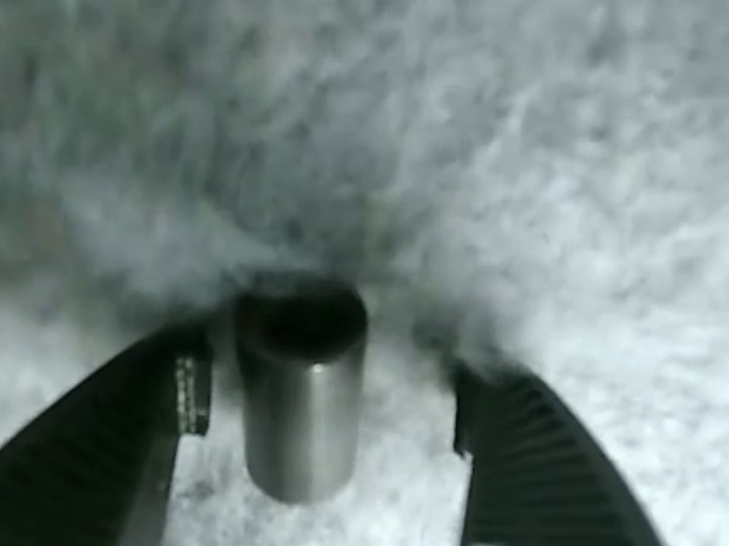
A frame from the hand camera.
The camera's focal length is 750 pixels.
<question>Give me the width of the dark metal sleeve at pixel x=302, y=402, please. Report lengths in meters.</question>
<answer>~0.017 m</answer>
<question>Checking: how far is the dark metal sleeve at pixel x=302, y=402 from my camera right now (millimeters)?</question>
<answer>~110 mm</answer>
